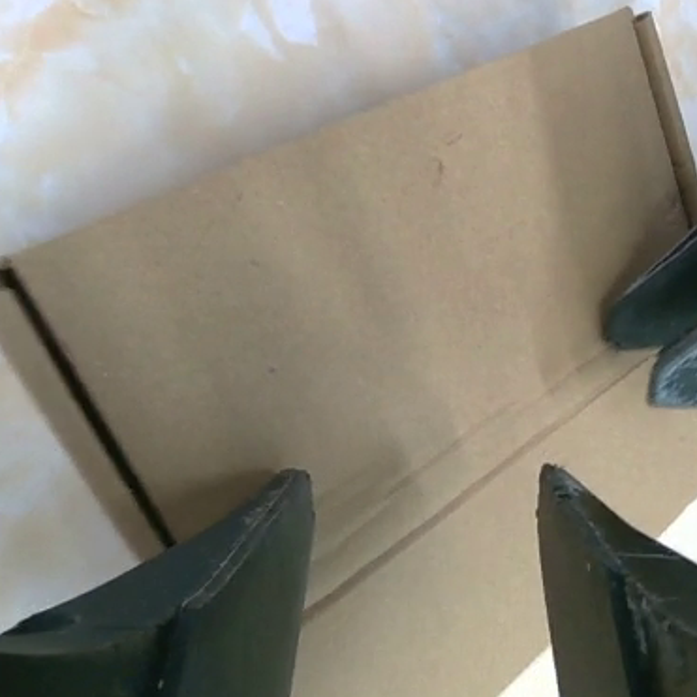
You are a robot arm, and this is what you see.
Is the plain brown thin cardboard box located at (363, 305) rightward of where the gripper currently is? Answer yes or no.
no
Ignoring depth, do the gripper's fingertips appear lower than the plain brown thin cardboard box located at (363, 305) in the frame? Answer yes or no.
Yes.
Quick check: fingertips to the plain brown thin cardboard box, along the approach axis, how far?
Depth-wise, along the approach, the plain brown thin cardboard box lies in front of the fingers by 3.4 centimeters.
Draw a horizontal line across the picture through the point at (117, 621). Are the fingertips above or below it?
The fingertips appear above the point at (117, 621) in the picture.
